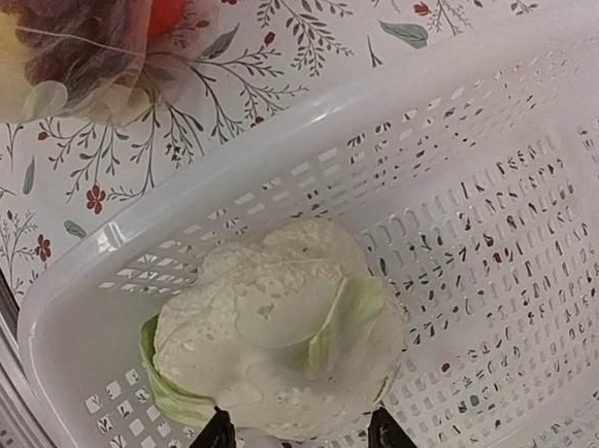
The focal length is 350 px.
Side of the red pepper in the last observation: left.
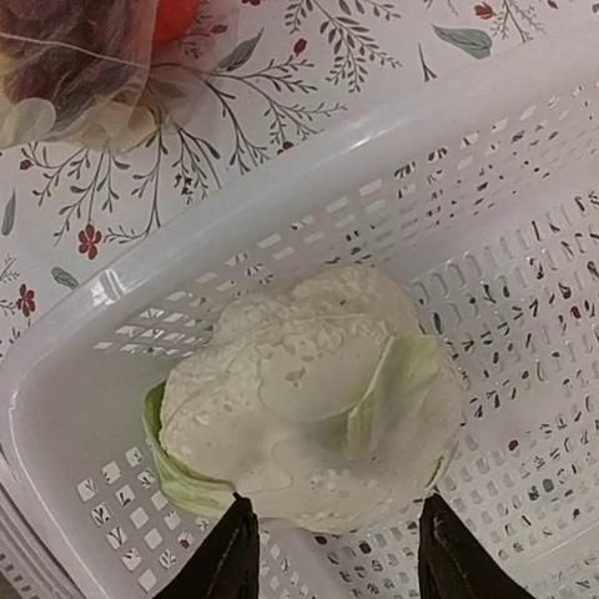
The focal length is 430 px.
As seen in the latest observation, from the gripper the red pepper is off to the left.
